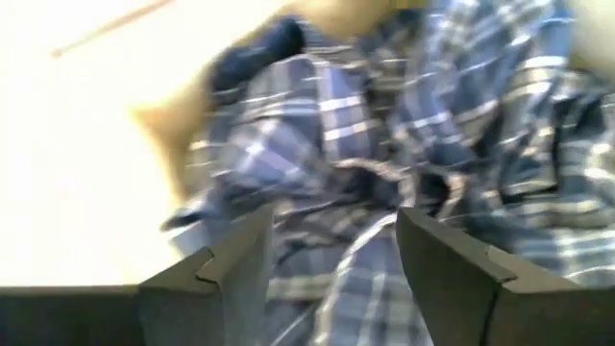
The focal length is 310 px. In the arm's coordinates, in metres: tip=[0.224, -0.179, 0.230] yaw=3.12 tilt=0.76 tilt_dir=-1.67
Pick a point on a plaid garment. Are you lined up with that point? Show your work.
Plaid garment: at (438, 116)
Spot straight below the gripper: (315, 259)
Gap right in the image ~ 0.071 m
Gap up in the image ~ 0.079 m
Image right, in the arm's axes = (cos(yaw), sin(yaw)) = (cos(3.12), sin(3.12)) = (-1.000, 0.022)
Image up, in the arm's axes = (-sin(yaw), cos(yaw)) = (-0.022, -1.000)
Move = gap right * image right + gap up * image up = 0.071 * (-1.000, 0.022) + 0.079 * (-0.022, -1.000) = (-0.073, -0.077) m
Goal = tip + move = (0.224, -0.179) + (-0.073, -0.077) = (0.151, -0.256) m
Distance to move = sqrt((-0.073)**2 + (-0.077)**2) = 0.106 m
Lined up (within 0.02 m)? 0.106 >= 0.02, so no
